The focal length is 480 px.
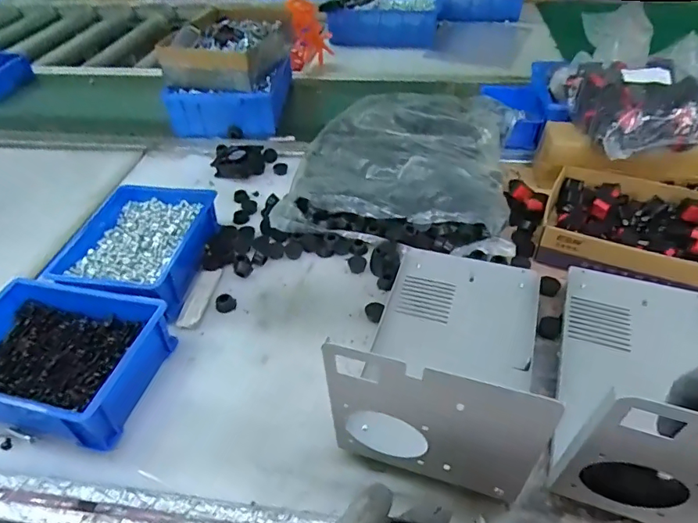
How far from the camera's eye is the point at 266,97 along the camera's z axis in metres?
0.879

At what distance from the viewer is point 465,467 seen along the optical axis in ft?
1.271

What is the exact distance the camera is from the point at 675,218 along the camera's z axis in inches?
24.79

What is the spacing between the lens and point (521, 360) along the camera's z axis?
1.554 ft

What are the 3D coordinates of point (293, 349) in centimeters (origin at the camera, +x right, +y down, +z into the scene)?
(-6.3, 10.0, 53.9)

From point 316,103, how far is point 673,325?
824mm

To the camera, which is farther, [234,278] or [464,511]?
[234,278]

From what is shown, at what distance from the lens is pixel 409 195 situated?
0.676m

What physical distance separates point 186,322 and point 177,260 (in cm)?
7.4

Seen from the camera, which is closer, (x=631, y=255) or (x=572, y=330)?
(x=572, y=330)

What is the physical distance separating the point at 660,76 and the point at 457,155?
0.961ft

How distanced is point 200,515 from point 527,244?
0.482 metres

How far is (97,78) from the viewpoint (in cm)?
116.5

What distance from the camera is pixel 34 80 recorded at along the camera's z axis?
1.252 meters

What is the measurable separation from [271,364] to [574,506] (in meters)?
0.314

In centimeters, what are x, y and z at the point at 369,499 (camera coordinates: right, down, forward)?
(1.2, 14.6, 29.1)

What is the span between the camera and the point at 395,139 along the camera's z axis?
0.736 m

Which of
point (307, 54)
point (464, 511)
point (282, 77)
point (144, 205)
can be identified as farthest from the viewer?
point (307, 54)

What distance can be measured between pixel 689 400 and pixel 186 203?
603 mm

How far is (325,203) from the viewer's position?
652mm

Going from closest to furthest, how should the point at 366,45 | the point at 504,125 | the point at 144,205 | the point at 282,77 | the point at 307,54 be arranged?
the point at 144,205 → the point at 504,125 → the point at 282,77 → the point at 307,54 → the point at 366,45

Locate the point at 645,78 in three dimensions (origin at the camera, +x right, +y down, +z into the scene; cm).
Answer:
(41.5, -25.6, 69.1)

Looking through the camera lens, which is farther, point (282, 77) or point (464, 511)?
point (282, 77)
